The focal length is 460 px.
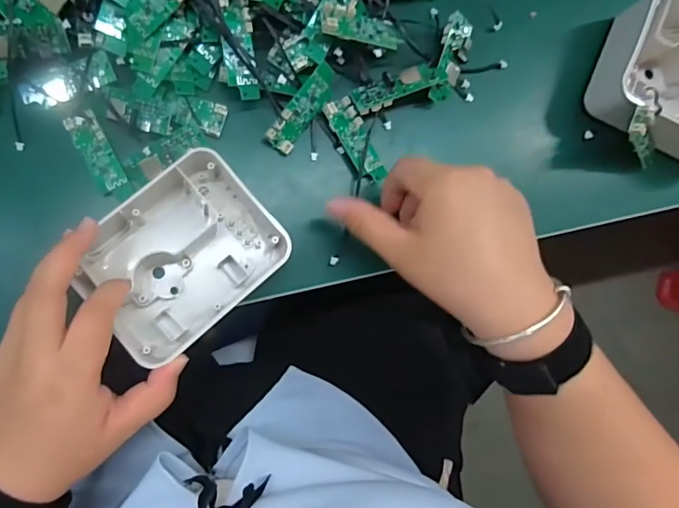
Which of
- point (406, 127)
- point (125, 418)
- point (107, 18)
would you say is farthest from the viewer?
point (406, 127)

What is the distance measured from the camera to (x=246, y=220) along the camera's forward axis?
336mm

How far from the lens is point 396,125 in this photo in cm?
37.4

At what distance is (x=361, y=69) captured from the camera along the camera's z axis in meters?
0.354

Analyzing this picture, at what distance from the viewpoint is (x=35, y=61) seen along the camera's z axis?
0.296 m

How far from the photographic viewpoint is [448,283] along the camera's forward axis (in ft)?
0.955

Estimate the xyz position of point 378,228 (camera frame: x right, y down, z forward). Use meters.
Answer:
(0.023, -0.016, 0.304)

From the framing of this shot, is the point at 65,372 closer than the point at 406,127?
Yes

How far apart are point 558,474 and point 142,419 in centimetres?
28.2

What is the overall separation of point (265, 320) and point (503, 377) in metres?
0.315

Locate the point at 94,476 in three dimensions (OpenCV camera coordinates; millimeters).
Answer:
(-198, 180, 339)

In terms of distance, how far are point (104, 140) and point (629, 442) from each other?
1.314 ft

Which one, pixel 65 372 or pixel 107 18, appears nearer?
pixel 65 372

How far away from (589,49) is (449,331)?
0.276 meters

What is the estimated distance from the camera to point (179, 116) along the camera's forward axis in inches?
12.90

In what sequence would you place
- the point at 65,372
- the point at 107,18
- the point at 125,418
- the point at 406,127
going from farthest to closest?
1. the point at 406,127
2. the point at 107,18
3. the point at 125,418
4. the point at 65,372

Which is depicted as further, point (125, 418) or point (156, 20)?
point (156, 20)

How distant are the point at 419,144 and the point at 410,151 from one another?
0.53 inches

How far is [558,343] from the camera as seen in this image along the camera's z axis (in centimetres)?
28.3

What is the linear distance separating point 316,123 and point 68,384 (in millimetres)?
249

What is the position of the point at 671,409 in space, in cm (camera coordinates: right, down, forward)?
(85.1, 41.0, 133.1)

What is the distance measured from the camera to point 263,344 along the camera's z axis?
548mm

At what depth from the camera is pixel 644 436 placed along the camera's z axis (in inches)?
12.14
